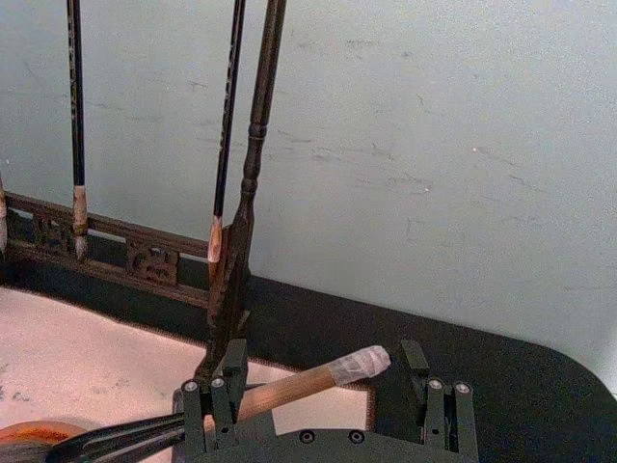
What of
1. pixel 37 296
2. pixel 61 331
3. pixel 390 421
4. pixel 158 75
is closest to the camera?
pixel 390 421

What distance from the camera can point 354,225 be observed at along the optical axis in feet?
1.48

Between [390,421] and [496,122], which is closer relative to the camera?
[390,421]

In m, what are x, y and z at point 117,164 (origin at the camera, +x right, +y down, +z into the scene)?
(-0.242, -0.086, 0.483)

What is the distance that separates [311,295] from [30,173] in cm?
41.7

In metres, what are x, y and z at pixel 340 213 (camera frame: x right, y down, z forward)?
(0.040, -0.022, 0.448)

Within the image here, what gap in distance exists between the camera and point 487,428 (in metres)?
0.32

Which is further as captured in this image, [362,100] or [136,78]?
[136,78]

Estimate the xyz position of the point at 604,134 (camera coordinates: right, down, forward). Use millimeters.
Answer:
(291, -95, 366)

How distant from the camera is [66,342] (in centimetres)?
33.2

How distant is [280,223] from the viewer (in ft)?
1.53

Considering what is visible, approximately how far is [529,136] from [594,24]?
10.5cm

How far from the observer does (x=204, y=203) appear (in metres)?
0.48

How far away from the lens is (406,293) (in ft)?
1.53

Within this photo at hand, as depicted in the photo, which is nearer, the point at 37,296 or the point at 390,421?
the point at 390,421

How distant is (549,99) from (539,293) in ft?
0.70

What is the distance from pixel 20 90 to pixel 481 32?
1.763 ft

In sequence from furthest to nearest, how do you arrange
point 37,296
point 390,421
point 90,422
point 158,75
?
1. point 158,75
2. point 37,296
3. point 390,421
4. point 90,422

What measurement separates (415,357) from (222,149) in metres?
0.19

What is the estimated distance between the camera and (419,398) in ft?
0.43

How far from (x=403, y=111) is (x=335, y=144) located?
0.261ft

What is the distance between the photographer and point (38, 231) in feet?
1.10

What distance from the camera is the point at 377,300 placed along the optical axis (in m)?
0.48
